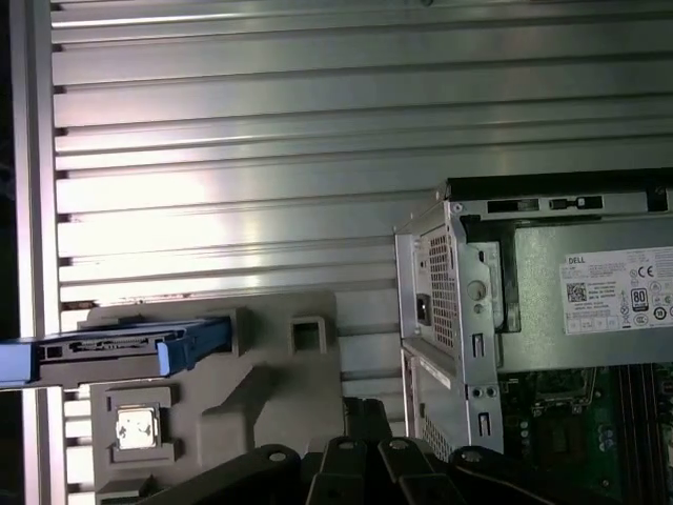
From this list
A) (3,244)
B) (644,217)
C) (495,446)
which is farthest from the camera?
(3,244)

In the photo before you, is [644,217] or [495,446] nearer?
[495,446]

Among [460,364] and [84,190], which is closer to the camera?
[460,364]

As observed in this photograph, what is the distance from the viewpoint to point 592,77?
0.391 meters

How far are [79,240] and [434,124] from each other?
1.119 feet

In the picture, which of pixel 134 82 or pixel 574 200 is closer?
pixel 574 200

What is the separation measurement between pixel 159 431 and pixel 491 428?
0.276 metres

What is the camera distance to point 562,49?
0.392 m

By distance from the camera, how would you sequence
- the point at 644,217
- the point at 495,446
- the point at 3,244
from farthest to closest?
1. the point at 3,244
2. the point at 644,217
3. the point at 495,446

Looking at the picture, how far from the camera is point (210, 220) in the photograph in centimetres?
37.5

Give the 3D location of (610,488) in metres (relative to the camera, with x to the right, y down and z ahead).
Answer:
(0.234, 0.197, 0.352)

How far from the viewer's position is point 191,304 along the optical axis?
0.368 m

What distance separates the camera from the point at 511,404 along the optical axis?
35.3cm

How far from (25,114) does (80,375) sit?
0.292m

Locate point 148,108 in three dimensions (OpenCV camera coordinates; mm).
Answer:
(-173, -137, 380)

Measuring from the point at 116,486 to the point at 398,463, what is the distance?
338 mm

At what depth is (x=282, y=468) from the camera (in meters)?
0.099

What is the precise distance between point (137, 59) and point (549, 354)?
0.413 meters

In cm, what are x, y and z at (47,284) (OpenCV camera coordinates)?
(-25.9, 2.4, 36.9)

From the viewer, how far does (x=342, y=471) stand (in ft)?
0.304

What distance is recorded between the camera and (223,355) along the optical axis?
327 mm

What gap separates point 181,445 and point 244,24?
1.261ft

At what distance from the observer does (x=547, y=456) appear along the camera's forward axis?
13.84 inches
